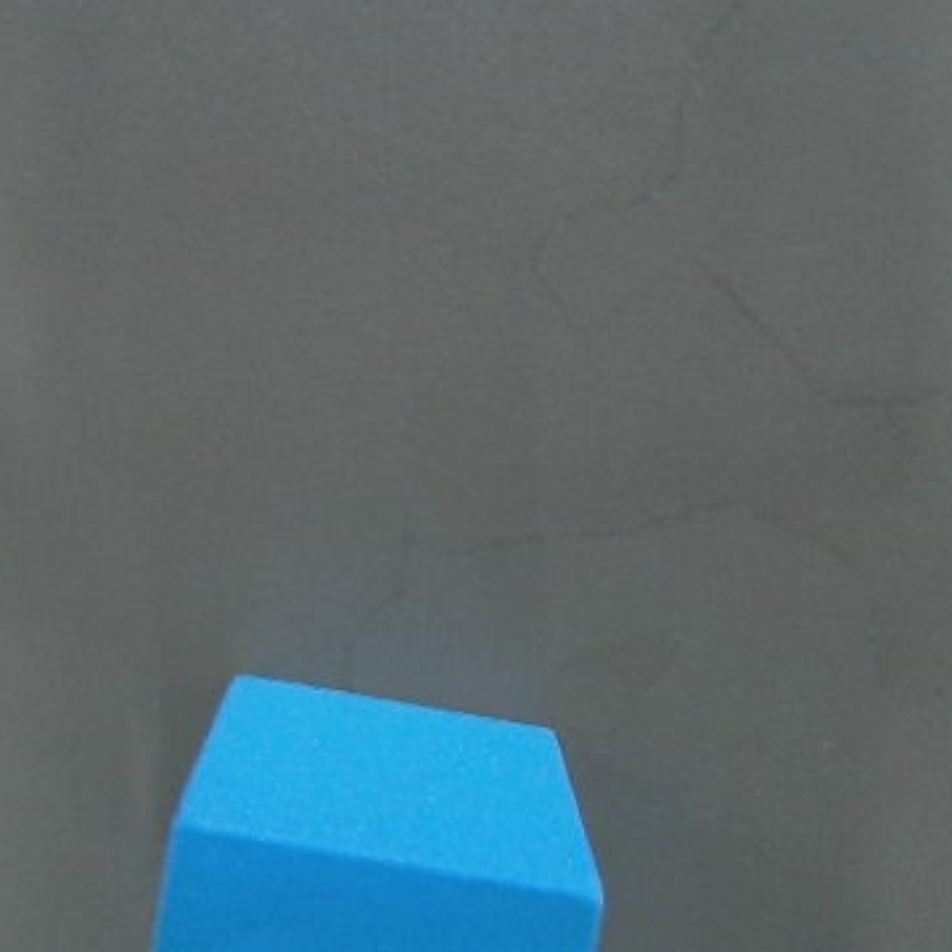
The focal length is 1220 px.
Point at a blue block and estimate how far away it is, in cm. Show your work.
Location: (384, 871)
Edge pixels: (170, 849), (602, 908)
Span in the image = √((602 − 170)² + (908 − 849)²) = 436 px
Physical span ≈ 4.8 cm
Depth = focal length × physical span / span in the image = 1220 × 4.8 / 436 = 13.4 cm
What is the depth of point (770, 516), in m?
0.18
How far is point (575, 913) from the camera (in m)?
0.13
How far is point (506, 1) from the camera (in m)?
0.18
